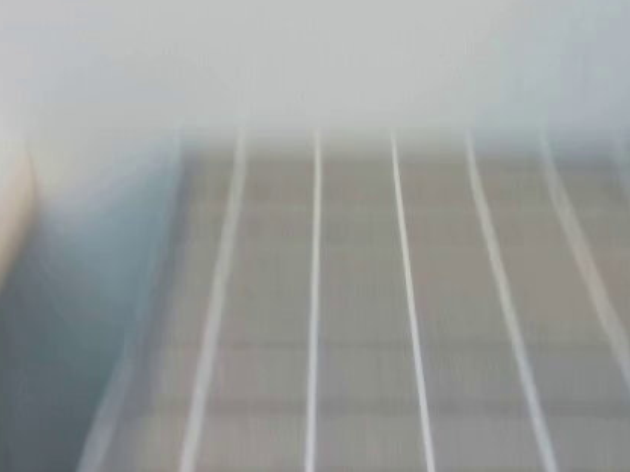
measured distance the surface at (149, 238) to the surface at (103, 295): 5.9 centimeters
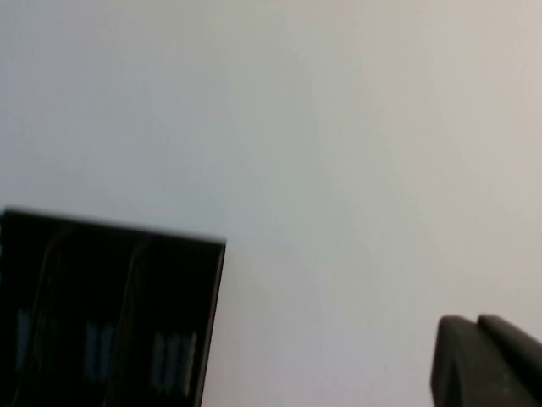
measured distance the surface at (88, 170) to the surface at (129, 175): 4.6 centimeters
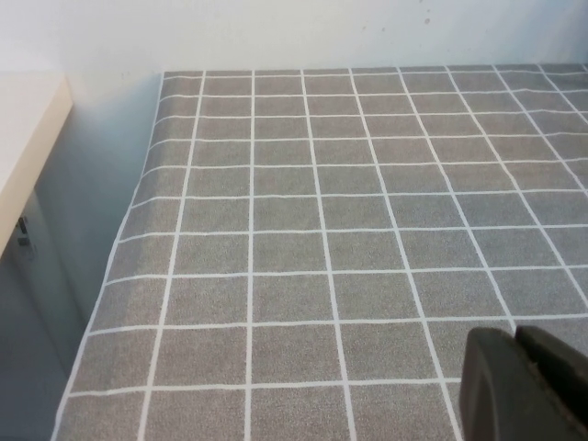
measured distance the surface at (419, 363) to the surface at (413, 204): 14.2 centimeters
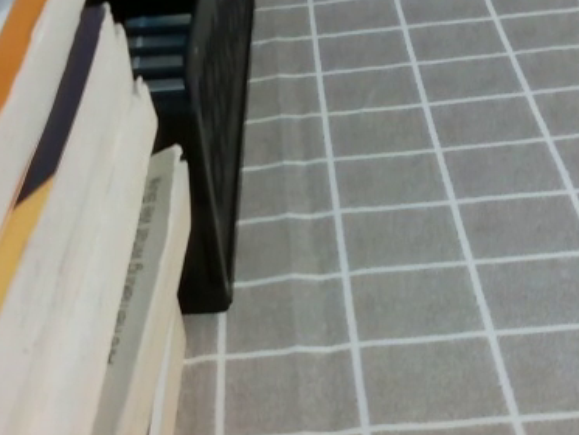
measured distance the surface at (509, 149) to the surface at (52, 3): 25.3 centimeters
